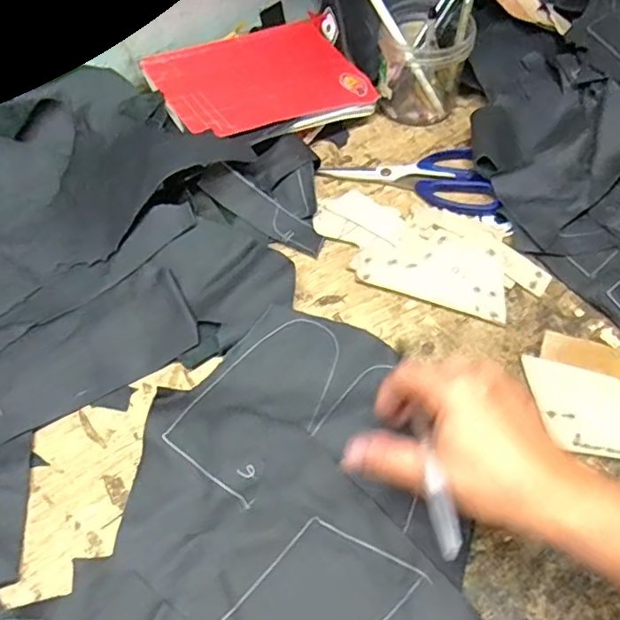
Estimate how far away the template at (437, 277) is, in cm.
49.5
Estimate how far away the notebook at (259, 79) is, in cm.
57.3
